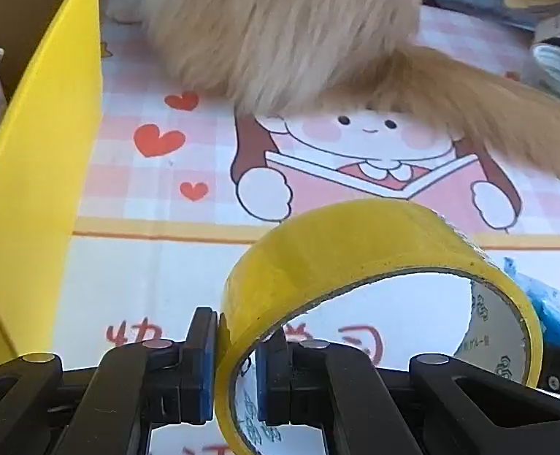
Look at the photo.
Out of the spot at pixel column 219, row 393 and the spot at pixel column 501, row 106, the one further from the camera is the spot at pixel column 501, row 106.
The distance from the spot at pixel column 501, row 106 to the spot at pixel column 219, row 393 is 35.9 cm.
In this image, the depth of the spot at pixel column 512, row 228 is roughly 34.5 cm.
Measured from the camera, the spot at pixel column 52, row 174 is 22.9 cm away.
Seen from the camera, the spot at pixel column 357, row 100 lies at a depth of 40.3 cm.
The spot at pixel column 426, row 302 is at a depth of 29.3 cm.
